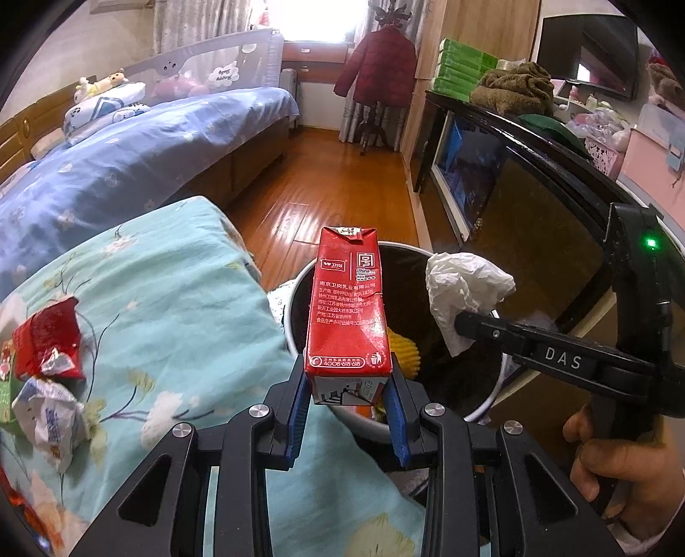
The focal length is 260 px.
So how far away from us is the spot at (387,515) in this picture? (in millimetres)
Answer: 106 millimetres
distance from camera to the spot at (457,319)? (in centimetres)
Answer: 17.3 centimetres
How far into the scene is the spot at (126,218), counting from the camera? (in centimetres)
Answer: 44.4 centimetres
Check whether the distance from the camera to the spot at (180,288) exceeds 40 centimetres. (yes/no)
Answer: no
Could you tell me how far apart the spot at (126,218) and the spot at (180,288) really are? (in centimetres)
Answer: 49.3 centimetres
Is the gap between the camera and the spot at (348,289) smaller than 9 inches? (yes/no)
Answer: yes
